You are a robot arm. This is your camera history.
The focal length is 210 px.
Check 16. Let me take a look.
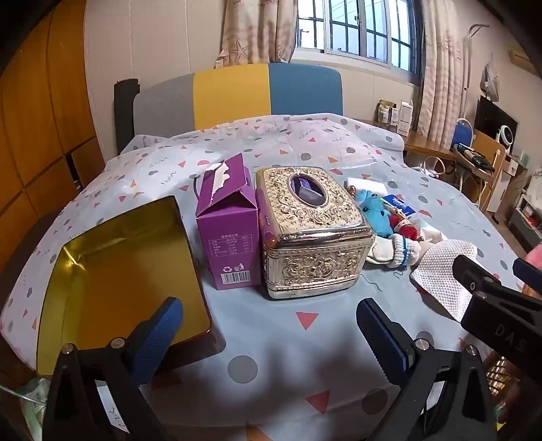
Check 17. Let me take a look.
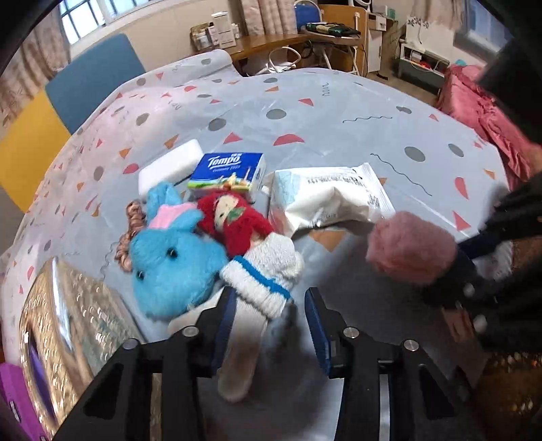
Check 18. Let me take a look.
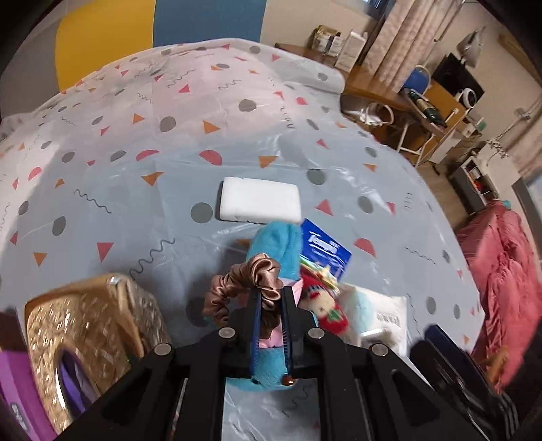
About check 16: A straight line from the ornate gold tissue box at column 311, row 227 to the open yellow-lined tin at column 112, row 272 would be 0.333 metres long.
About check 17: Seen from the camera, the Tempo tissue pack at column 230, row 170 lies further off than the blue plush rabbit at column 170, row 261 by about 0.066 metres.
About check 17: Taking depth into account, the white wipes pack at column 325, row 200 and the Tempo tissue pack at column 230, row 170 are 0.104 metres apart.
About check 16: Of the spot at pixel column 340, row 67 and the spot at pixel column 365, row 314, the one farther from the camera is the spot at pixel column 340, row 67.
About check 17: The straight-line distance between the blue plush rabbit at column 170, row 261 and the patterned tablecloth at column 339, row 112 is 0.312 metres.
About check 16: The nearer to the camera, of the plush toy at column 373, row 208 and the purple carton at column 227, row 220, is the purple carton.
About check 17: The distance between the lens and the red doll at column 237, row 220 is 0.154 metres.
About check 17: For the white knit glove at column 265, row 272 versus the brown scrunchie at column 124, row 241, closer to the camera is the white knit glove.
